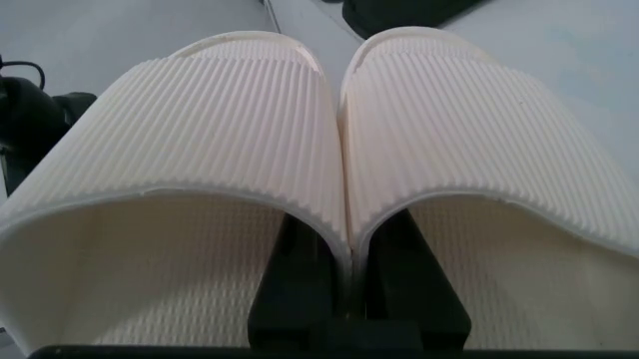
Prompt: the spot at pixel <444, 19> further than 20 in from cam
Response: No.

